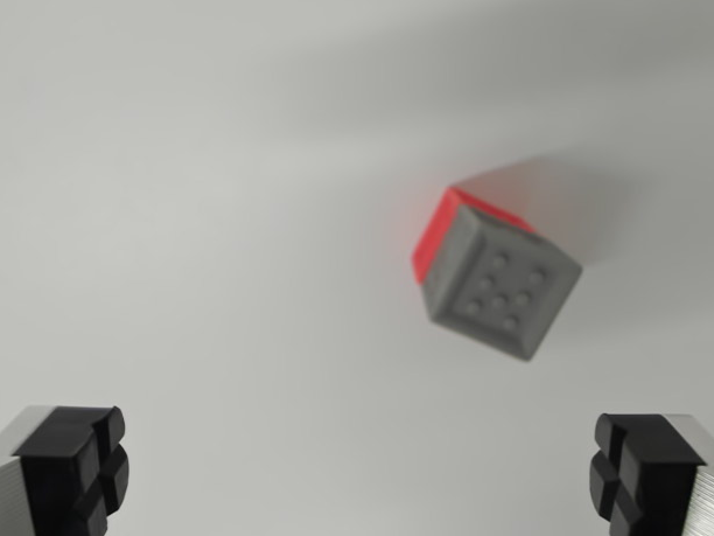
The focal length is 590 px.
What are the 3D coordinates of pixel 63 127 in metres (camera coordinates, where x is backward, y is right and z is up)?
(-0.369, -0.179, 0.086)

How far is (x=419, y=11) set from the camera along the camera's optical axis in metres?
0.346

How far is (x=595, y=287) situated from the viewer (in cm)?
38.9

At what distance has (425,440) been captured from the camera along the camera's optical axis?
42.4cm

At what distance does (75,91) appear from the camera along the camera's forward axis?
363 mm

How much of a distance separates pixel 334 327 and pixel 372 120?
139 mm

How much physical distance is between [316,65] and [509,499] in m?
0.332

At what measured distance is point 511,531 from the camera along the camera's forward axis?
44.4 cm

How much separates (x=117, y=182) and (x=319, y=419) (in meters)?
0.208

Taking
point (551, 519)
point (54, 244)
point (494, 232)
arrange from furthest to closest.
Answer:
point (551, 519)
point (54, 244)
point (494, 232)

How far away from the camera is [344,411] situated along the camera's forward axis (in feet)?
1.374

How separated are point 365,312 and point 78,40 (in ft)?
0.787

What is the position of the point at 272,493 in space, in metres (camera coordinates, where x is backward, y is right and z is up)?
(-0.438, -0.062, -0.166)

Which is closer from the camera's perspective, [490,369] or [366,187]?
[366,187]

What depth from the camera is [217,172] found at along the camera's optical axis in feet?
1.228

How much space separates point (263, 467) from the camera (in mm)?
433

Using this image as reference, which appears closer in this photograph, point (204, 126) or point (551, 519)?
point (204, 126)

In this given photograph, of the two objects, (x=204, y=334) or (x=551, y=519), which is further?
(x=551, y=519)

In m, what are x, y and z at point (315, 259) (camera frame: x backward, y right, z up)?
(-0.388, -0.027, 0.005)

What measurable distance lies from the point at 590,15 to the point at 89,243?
33.9 cm

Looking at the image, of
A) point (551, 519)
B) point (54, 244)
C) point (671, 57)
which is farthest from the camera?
point (551, 519)

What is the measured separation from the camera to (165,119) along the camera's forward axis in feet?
1.203

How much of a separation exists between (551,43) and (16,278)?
0.369 m
